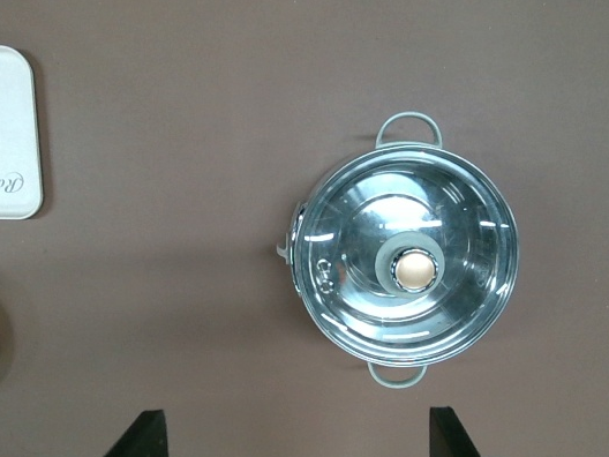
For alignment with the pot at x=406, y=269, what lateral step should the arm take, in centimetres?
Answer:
Right by 9 cm
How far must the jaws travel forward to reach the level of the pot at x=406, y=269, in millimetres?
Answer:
About 289 mm
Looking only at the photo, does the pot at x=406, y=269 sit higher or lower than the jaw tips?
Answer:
Higher
